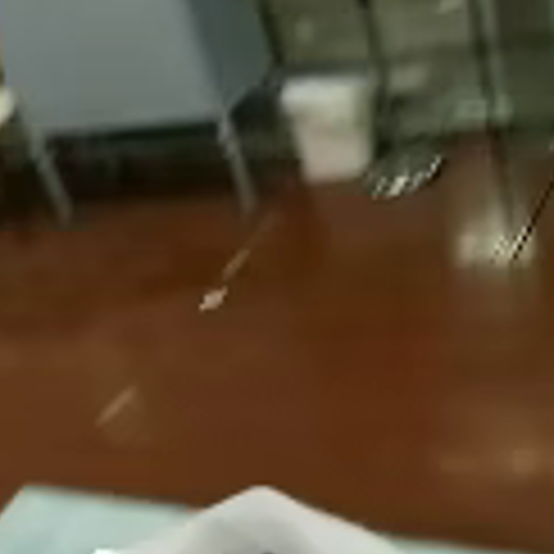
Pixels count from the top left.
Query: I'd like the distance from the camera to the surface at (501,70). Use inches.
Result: roughly 148.9 in
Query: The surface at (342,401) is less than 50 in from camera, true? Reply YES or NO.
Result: NO
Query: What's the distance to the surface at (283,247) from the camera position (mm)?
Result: roughly 3571 mm
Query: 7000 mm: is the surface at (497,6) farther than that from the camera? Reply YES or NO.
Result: NO
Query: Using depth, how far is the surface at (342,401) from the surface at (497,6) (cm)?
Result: roughly 166.6 cm
